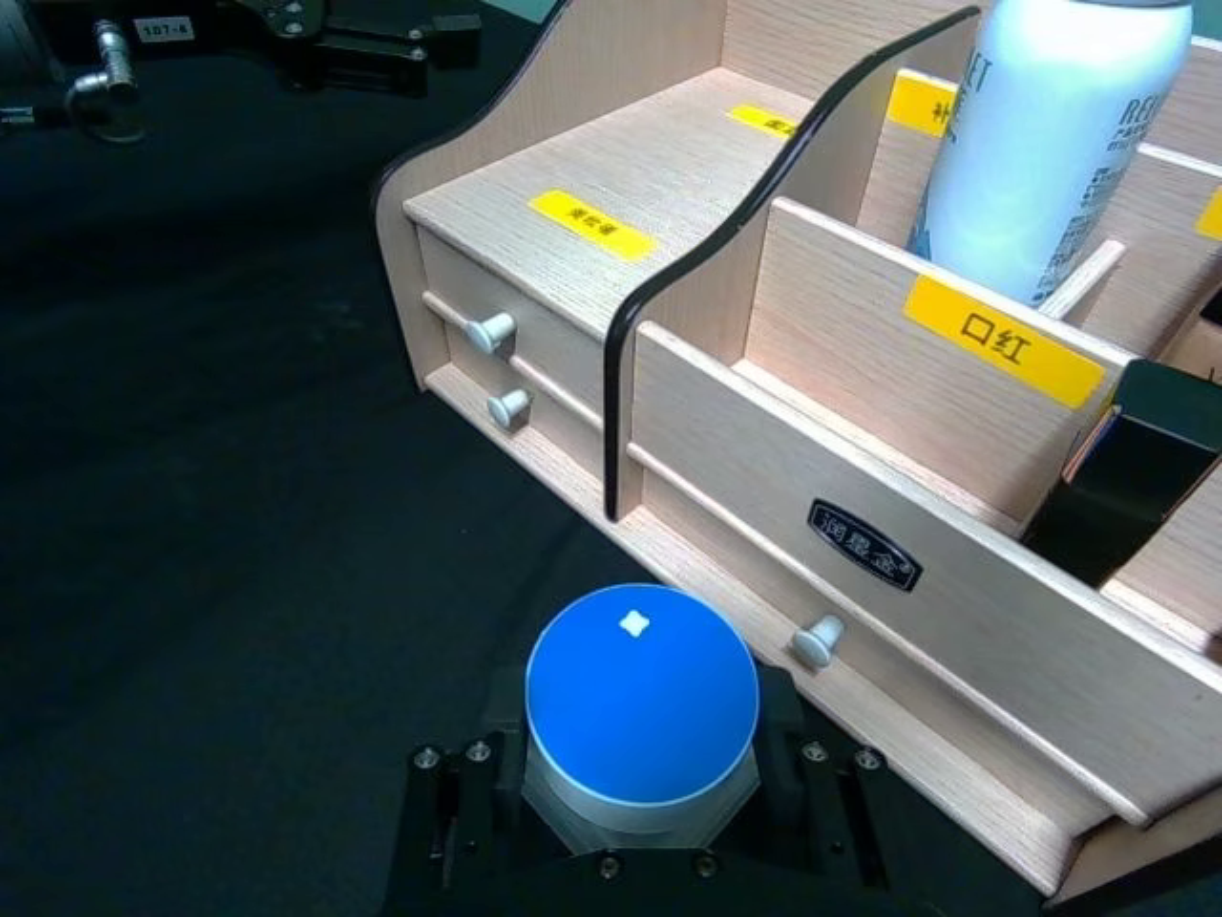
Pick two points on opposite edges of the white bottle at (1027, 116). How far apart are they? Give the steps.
Real span ≈ 4.2 cm
Endpoints: (961, 87), (1128, 162)
Span in pixels = sqrt((1128 - 961)^2 + (162 - 87)^2) = 183 px
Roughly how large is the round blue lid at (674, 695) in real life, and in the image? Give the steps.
Real span ≈ 4.5 cm
Endpoints: (527, 695), (757, 695)
Span in pixels = 757 - 527 = 230 px
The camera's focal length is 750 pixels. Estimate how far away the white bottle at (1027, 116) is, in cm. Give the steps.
Distance = focal length * real span / span in pixels = 750 * 4.2 / 183 = 17.2 cm
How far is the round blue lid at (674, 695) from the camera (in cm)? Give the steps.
Distance = focal length * real span / span in pixels = 750 * 4.5 / 230 = 14.7 cm
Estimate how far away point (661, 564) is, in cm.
25.2
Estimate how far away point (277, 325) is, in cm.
34.5
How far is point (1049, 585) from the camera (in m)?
0.148
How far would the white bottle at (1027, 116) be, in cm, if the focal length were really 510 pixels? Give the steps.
Distance = focal length * real span / span in pixels = 510 * 4.2 / 183 = 11.7 cm
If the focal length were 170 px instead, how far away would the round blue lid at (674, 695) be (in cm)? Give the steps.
Distance = focal length * real span / span in pixels = 170 * 4.5 / 230 = 3.3 cm
